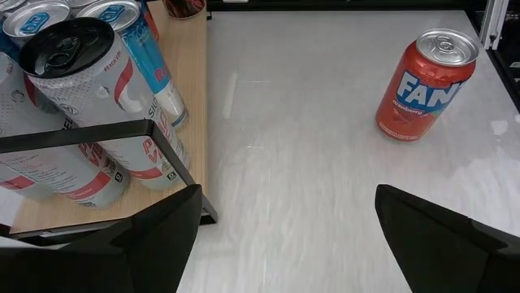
Across and up/down, how far is the red can near (435, 66) from where the TCP is pointing? [millimetres] Roughly is fine.
right 151 mm, then up 45 mm

Estimate the sideways and vertical offset of the light wooden board near (57, 212) from the gripper's line of sight. [millimetres] Roughly is fine.
left 217 mm, then down 94 mm

Does pointing the jaws straight at the silver-topped can near (45, 12) require an upward or a downward shift in the gripper camera image?
up

lateral offset of the silver-topped can near (45, 12) from the gripper fingers? [millimetres] Roughly is fine.
left 188 mm

